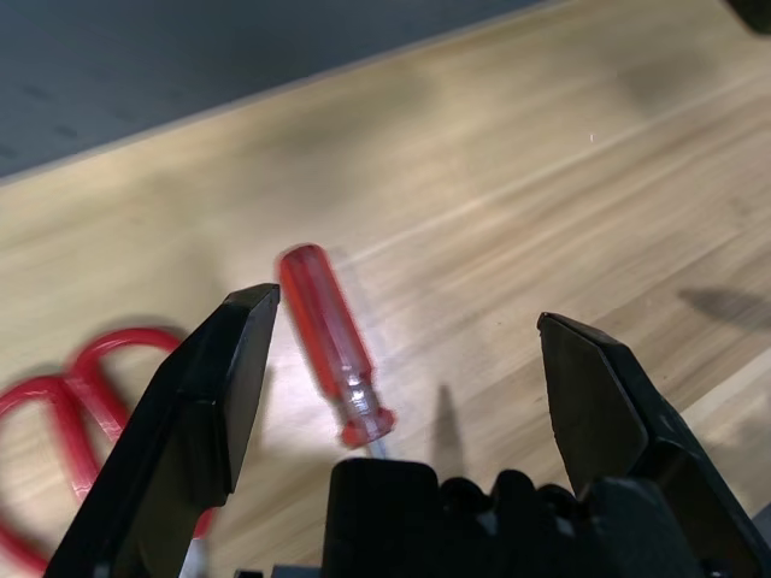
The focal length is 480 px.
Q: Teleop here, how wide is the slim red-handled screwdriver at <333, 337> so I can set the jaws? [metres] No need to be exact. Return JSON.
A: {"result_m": 0.02}
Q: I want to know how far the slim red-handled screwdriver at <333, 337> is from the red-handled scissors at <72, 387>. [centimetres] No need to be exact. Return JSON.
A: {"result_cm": 10}
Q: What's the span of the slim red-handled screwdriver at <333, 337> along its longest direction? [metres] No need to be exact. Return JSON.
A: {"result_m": 0.09}
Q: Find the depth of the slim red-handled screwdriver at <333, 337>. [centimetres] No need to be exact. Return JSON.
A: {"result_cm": 19}
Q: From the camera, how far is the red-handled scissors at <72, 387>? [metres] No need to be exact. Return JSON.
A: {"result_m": 0.18}
